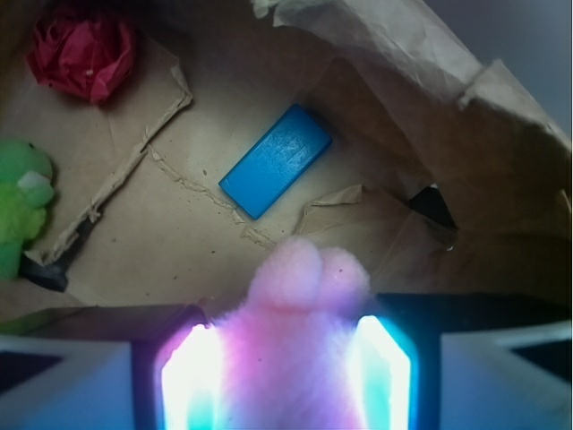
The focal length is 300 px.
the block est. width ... 3.2 centimetres
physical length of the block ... 7.0 centimetres
